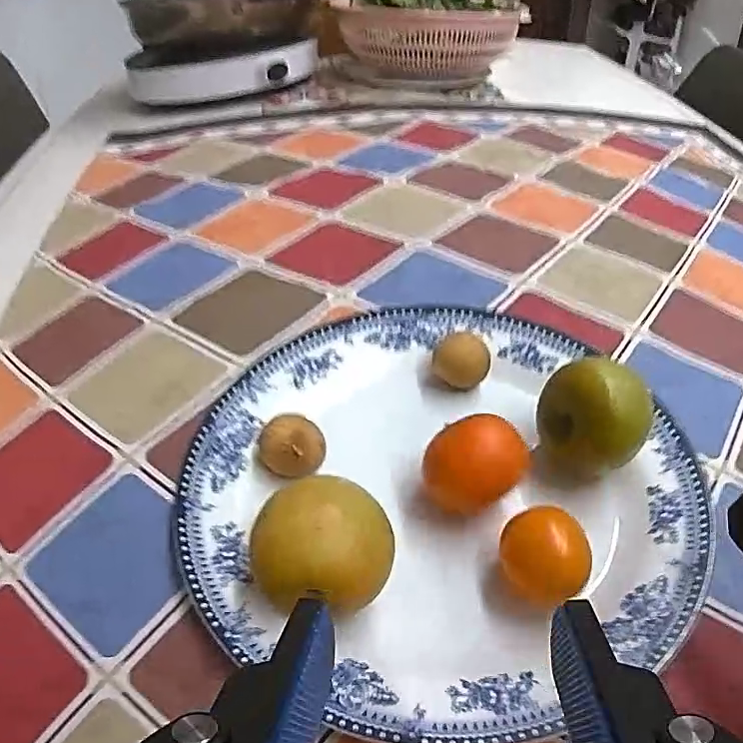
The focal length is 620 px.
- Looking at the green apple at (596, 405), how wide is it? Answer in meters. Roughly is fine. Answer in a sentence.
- The width across the green apple at (596, 405) works out to 0.05 metres.
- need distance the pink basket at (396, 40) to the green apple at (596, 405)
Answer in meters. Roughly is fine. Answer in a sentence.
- The green apple at (596, 405) lies at a distance from the pink basket at (396, 40) of about 0.58 metres.
